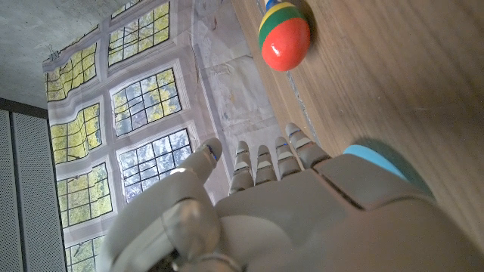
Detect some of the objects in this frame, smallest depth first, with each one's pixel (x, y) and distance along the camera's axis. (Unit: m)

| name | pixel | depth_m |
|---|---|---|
| light blue object | [364, 153] | 0.152 |
| red maraca | [283, 32] | 0.174 |
| window print curtain | [133, 97] | 0.639 |

